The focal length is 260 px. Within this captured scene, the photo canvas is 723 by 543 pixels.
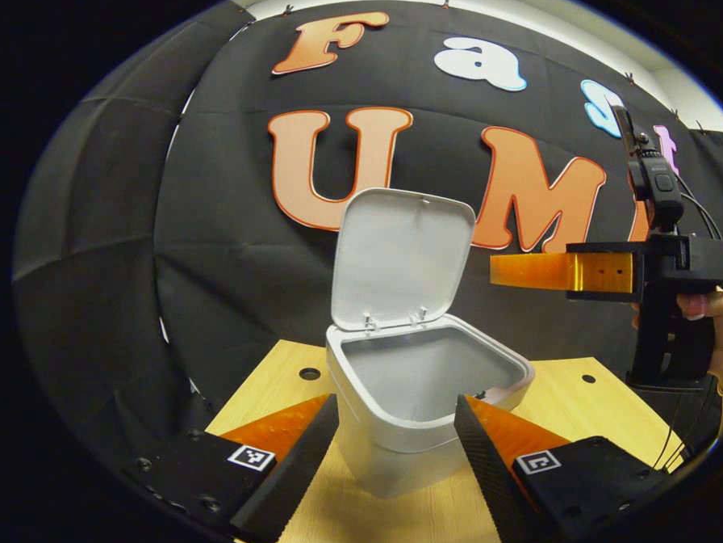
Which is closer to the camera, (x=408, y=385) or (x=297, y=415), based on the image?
(x=297, y=415)

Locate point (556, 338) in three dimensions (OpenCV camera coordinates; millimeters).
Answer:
(619, 243, 634)

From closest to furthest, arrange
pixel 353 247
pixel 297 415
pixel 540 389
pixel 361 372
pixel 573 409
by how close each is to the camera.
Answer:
pixel 297 415 → pixel 353 247 → pixel 361 372 → pixel 573 409 → pixel 540 389

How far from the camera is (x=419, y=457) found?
7.45 inches

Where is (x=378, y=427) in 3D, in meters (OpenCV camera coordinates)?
(0.010, 0.152, 0.186)

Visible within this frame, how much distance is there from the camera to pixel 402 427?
0.17 m

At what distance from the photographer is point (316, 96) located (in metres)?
0.46

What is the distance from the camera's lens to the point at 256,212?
576mm

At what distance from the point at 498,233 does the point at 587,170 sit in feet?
1.10

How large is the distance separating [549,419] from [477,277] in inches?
18.62

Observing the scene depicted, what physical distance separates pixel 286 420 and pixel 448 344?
365 millimetres

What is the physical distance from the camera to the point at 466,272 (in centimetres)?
57.6

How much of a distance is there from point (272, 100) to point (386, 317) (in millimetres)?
603

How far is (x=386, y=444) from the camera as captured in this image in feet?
0.60

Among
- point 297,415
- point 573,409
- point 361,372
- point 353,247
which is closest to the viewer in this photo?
point 297,415

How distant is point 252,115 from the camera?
0.48 metres

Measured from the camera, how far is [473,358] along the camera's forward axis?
35.8cm

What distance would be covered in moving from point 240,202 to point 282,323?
401 mm

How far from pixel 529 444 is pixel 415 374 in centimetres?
40.4

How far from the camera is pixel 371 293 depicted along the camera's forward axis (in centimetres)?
34.3

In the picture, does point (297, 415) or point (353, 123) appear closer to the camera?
point (297, 415)

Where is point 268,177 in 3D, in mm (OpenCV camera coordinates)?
(-224, -249, 548)

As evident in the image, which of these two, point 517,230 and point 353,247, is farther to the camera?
point 517,230
